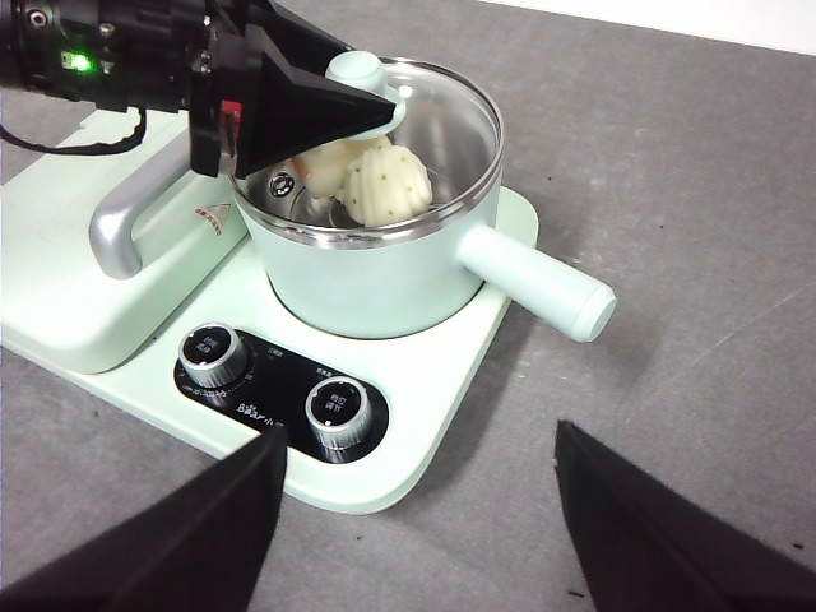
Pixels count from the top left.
the pot seen at 371,273 left or right of hand: left
the pot seen at 371,273 approach depth from fingertips (mm): 181
